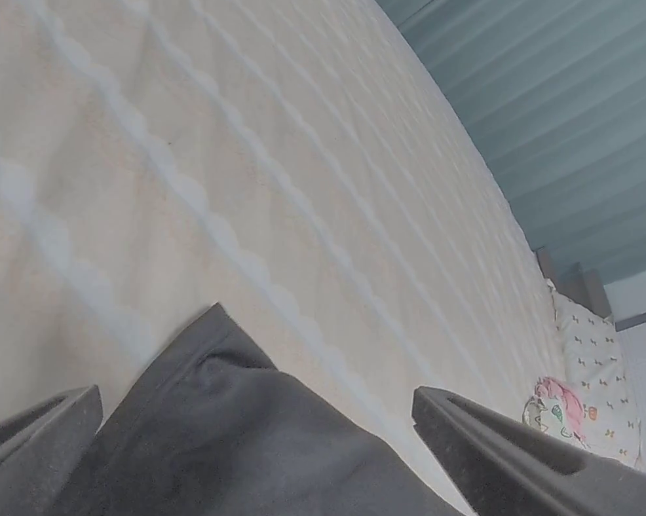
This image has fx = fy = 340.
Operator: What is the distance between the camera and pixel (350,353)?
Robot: Pixel (350,353) sits about 25.0 centimetres away.
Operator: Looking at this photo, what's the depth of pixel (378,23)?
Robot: That's 78.9 centimetres.
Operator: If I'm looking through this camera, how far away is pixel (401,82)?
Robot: I'd estimate 66.6 centimetres.
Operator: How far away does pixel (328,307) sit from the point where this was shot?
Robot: That's 24.7 centimetres.
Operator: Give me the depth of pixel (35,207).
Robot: Pixel (35,207) sits about 11.2 centimetres away.
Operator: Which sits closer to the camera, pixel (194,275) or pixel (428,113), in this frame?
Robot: Closer: pixel (194,275)
